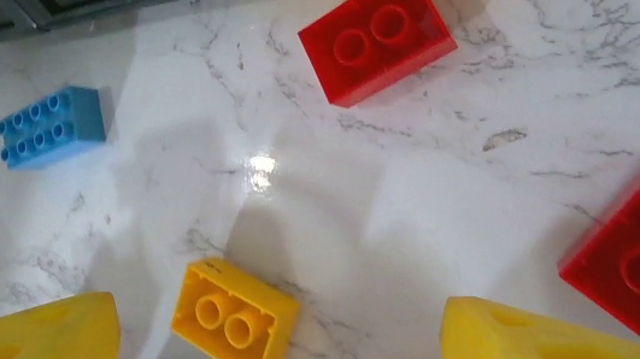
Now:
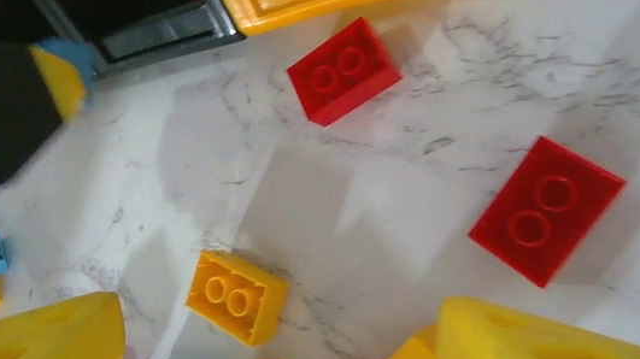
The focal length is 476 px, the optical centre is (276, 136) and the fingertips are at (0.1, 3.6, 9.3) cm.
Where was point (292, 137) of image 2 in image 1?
[301, 118]
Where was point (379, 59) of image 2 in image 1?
[431, 23]
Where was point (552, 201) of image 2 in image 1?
out of view
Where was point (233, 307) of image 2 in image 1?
[232, 336]
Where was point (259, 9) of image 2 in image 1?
out of view
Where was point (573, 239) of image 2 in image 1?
out of view
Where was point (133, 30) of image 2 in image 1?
out of view
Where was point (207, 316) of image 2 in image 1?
[199, 344]
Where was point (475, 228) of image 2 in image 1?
[569, 265]
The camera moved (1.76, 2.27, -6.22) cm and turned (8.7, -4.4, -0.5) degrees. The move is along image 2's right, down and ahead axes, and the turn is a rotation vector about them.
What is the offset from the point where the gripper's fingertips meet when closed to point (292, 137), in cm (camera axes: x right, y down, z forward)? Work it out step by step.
In image 1: (301, 118)
Lens distortion: small
With the camera's turn undone = (301, 118) rotated by (-8.7, 4.4, 0.5) degrees = (338, 191)
Parallax in y = 191 - 137 = 54 px
Pixels from centre = 191 - 136 = 55 px
Depth = (focal length * move down - pixels from centre * move ahead) / parallax = (476 * 2.27 - 55 * (-6.22)) / 54 = (1080.52 - (-342.1)) / 54 = 1422.62 / 54 = 26.3 cm
Right of the camera = (x - centre x) * depth / focal length = (292 - 276) * 26.3 / 476 = 0.9 cm
Down from the camera = (y - centre y) * depth / focal length = (137 - 136) * 26.3 / 476 = 0.1 cm
From the fingertips = (right, down, depth) - fingertips = (0.9, 0.1, 26.3) - (0.1, 3.6, 9.3) = (0.8, -3.5, 17.0) cm
Between the fingers? no
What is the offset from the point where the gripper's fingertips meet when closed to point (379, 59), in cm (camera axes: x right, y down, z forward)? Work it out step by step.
In image 1: (431, 23)
Lens distortion: small
With the camera's turn undone = (431, 23) rotated by (-8.7, 4.4, 0.5) degrees = (469, 97)
Parallax in x = 469 - 379 = 90 px
Pixels from centre = 469 - 276 = 193 px
Depth = (focal length * move right - pixels from centre * move ahead) / parallax = (476 * 1.76 - 193 * (-6.22)) / 90 = (837.76 - (-1200.46)) / 90 = 2038.22 / 90 = 22.6 cm
Right of the camera = (x - centre x) * depth / focal length = (379 - 276) * 22.6 / 476 = 4.9 cm
Down from the camera = (y - centre y) * depth / focal length = (59 - 136) * 22.6 / 476 = -3.7 cm
From the fingertips = (right, down, depth) - fingertips = (4.9, -3.7, 22.6) - (0.1, 3.6, 9.3) = (4.8, -7.3, 13.3) cm
Between the fingers? no
